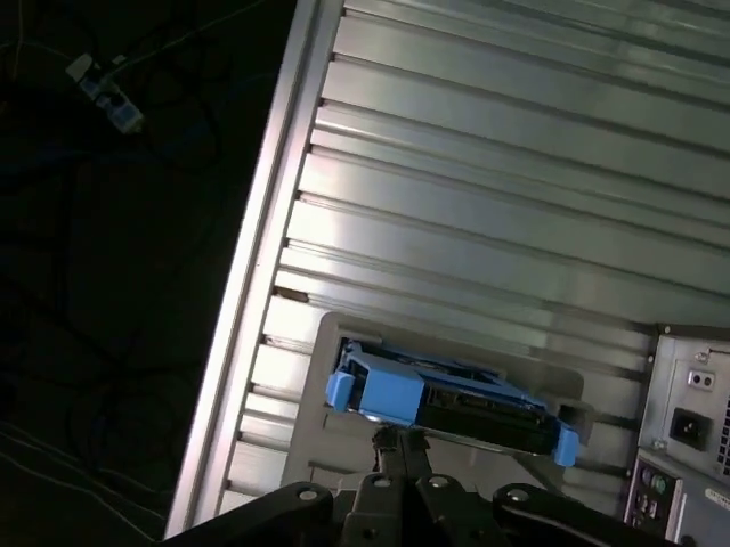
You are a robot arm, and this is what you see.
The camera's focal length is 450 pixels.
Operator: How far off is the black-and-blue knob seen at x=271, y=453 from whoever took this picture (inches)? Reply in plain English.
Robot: I can't spot any black-and-blue knob.
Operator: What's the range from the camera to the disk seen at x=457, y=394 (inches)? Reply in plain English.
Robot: I'd say 8.2 inches.
